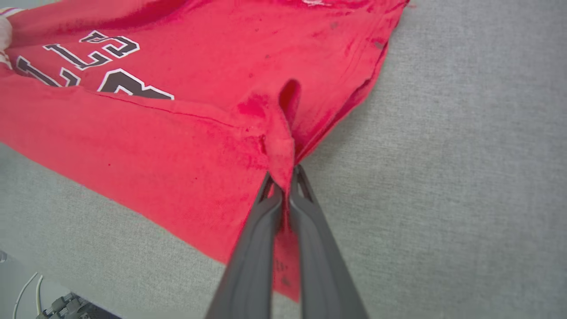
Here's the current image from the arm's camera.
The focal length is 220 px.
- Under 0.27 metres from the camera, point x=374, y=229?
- yes
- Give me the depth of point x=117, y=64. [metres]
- 0.212 metres
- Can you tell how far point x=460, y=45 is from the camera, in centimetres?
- 16.4 centimetres
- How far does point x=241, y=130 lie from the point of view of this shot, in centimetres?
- 16.2 centimetres
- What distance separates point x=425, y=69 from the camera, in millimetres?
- 164 millimetres
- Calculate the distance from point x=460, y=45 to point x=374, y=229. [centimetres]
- 15.9 centimetres
